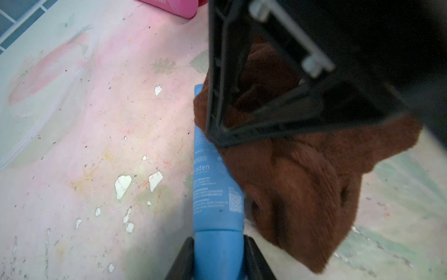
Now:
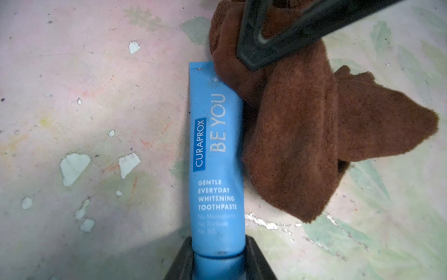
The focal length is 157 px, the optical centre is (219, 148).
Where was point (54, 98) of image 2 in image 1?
[111, 138]
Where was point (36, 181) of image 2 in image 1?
[102, 196]
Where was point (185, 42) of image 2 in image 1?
[193, 75]
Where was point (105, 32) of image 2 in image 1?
[140, 84]
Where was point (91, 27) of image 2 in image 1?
[132, 84]
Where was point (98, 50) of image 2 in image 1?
[136, 99]
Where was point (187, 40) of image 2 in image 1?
[194, 73]
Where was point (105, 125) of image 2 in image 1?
[140, 152]
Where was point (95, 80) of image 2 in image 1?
[134, 120]
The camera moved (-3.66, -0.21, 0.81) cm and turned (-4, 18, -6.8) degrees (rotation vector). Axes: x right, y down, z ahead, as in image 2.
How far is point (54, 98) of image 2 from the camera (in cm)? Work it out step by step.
In image 1: (111, 138)
Lens distortion: small
With the camera's turn undone = (111, 138) rotated by (4, -18, 6.8) degrees = (16, 100)
Parallax in x = 16 - 54 = -38 px
Pixels from centre = 16 - 219 = -203 px
Depth = (focal length · move right - pixels from centre · move ahead) / parallax = (157 · (-3.66) - (-203) · 0.81) / (-38) = (-574.62 - (-164.43)) / (-38) = -410.19 / (-38) = 10.8 cm
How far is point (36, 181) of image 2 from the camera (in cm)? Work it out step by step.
In image 1: (102, 196)
Lens distortion: small
With the camera's turn undone = (102, 196) rotated by (4, -18, 6.8) degrees = (-6, 177)
Parallax in x = -6 - 36 = -42 px
Pixels from centre = -6 - 219 = -225 px
Depth = (focal length · move right - pixels from centre · move ahead) / parallax = (157 · (-3.66) - (-225) · 0.81) / (-42) = (-574.62 - (-182.25)) / (-42) = -392.37 / (-42) = 9.3 cm
